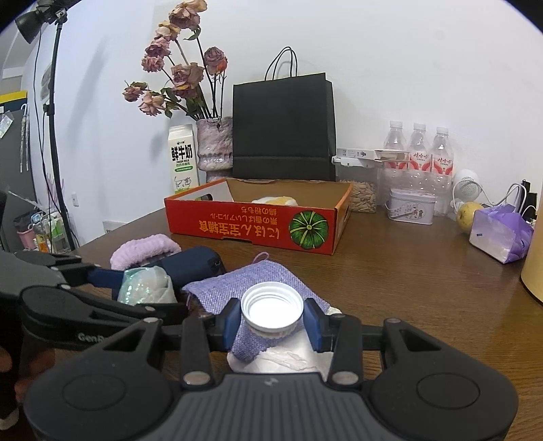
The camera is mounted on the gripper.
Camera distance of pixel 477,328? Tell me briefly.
Approximately 19.0 cm.

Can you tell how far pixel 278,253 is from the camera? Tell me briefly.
Somewhere near 38.3 cm.

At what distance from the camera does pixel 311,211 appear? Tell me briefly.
34.8 cm, roughly.

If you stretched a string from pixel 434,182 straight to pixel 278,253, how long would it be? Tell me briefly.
~43.6 cm

